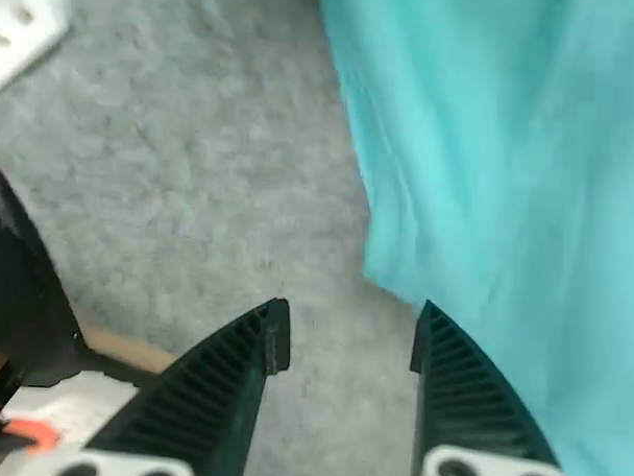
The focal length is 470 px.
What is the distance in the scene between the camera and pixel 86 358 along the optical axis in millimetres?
215

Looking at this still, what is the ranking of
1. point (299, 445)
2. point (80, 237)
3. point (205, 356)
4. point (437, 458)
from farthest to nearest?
1. point (299, 445)
2. point (80, 237)
3. point (205, 356)
4. point (437, 458)

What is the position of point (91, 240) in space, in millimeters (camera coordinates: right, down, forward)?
(-86, 1, 178)

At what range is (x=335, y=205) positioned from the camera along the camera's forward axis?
16.7 cm

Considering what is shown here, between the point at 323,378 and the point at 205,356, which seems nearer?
the point at 205,356

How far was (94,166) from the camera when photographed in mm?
162

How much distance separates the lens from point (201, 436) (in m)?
0.084

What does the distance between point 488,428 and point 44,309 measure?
185mm

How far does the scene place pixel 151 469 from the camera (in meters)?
0.071

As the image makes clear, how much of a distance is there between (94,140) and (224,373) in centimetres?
10.0

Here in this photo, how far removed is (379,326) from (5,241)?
151mm

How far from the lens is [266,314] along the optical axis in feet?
0.417

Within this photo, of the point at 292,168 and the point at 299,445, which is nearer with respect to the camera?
the point at 292,168

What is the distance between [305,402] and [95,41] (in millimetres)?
174

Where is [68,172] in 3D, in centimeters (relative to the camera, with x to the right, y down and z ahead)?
(-8.7, -2.3, 16.4)

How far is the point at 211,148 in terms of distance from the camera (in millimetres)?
156

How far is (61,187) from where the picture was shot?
0.167 meters

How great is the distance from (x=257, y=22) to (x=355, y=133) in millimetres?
44

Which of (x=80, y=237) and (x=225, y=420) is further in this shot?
(x=80, y=237)

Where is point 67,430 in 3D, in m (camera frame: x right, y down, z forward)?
(-0.114, 0.088, 0.215)

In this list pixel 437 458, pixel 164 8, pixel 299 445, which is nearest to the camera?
pixel 437 458

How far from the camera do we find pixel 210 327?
0.201 metres

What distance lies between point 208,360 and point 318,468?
0.596 feet
